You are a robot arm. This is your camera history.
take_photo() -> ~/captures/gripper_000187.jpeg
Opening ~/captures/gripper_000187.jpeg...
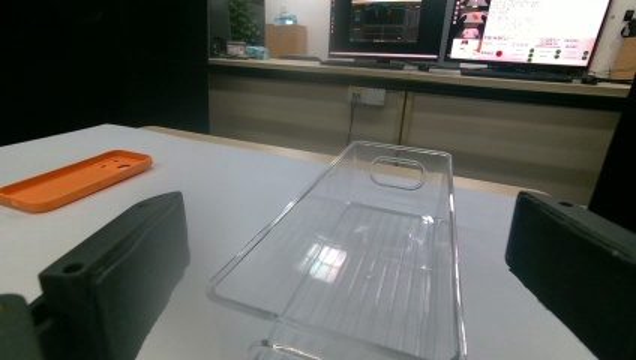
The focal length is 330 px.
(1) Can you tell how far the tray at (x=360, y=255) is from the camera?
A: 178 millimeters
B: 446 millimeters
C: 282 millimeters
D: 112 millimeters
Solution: C
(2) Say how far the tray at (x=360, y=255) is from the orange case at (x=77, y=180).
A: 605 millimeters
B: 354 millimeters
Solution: B
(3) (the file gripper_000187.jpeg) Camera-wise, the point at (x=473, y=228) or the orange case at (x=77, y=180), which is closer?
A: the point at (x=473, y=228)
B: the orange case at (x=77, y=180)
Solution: A
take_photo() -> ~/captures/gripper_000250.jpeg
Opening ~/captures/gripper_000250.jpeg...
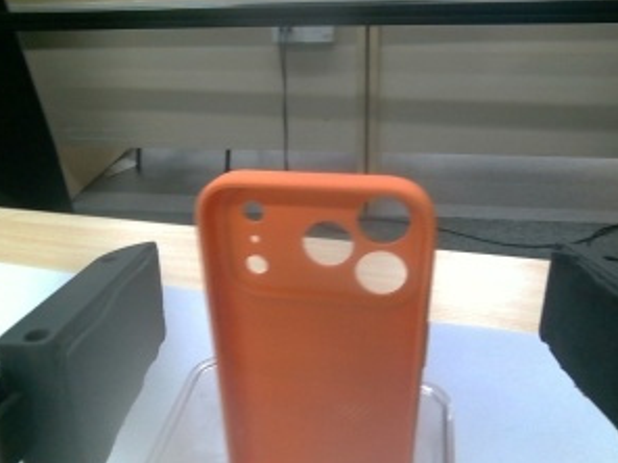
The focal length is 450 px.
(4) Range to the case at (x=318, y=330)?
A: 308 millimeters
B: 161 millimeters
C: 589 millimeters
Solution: B
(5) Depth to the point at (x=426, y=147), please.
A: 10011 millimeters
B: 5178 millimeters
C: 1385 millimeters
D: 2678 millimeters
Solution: C
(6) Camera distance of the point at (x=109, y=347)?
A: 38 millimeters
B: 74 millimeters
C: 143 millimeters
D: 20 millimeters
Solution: B
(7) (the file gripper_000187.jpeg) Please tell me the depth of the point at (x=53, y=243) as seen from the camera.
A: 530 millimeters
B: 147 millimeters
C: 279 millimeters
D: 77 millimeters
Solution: C
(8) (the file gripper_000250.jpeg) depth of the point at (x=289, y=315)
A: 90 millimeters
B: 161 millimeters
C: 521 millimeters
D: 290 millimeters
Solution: B
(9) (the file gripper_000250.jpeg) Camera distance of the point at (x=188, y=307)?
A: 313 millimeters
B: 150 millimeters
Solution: A
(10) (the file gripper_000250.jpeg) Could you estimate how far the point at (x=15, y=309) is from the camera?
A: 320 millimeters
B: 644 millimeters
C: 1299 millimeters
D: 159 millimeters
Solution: A
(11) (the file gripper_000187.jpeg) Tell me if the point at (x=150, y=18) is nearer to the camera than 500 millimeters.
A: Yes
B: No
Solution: B
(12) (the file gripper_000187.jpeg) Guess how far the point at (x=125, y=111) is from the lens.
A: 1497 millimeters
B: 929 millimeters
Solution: A
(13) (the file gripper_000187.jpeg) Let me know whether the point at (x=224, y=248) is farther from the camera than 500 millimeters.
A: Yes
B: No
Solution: B
